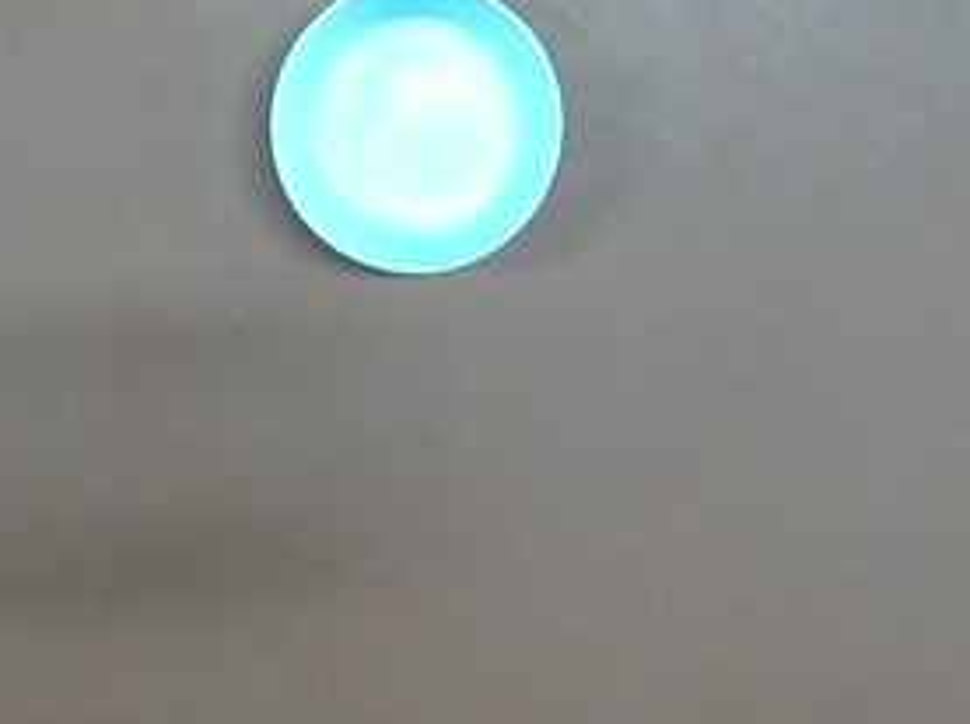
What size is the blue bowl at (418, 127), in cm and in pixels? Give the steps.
True span ≈ 12.4 cm
Edge pixels: (312, 23), (520, 231)
Span in the image = √((520 - 312)² + (231 - 23)²) = 294 px
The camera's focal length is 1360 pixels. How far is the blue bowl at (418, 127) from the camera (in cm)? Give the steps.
Depth = focal length × true span / span in the image = 1360 × 12.4 / 294 = 57.4 cm
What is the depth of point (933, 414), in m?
0.613
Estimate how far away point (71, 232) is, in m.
0.614
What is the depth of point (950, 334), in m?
0.605
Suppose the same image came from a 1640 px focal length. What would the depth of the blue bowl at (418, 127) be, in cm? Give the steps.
Depth = focal length × true span / span in the image = 1640 × 12.4 / 294 = 69.2 cm
